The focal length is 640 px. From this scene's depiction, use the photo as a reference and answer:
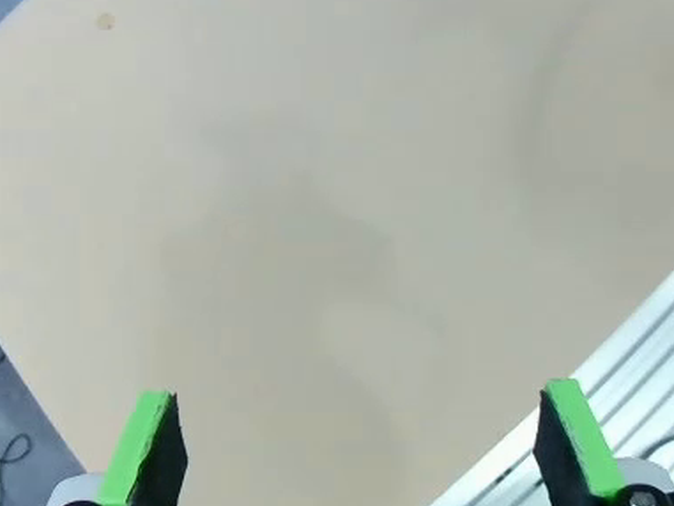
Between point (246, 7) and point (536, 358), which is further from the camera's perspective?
point (246, 7)

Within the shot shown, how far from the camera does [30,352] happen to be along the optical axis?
0.511 metres

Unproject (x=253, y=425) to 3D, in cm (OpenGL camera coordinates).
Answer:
(-6.4, -13.2, -47.8)

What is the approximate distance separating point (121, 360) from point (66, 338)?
0.183ft

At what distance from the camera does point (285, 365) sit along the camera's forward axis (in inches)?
18.92

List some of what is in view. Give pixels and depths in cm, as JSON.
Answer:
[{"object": "tan worktop", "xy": [381, 144], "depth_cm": 49.4}]

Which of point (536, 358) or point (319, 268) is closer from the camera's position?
point (536, 358)

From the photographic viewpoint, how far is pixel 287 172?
19.70 inches

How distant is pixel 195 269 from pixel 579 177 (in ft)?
1.011

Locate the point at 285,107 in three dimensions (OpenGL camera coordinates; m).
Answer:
(-0.042, 0.117, -0.508)

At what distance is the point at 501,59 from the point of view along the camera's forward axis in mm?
490

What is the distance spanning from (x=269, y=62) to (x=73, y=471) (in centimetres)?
129.9

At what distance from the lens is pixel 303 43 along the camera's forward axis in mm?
514

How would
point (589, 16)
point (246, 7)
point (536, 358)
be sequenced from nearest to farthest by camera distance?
point (536, 358), point (589, 16), point (246, 7)

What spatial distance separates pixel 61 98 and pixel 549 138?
1.399 ft

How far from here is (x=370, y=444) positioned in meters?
0.463

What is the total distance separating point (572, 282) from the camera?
1.506ft

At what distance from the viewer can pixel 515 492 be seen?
57.3 centimetres
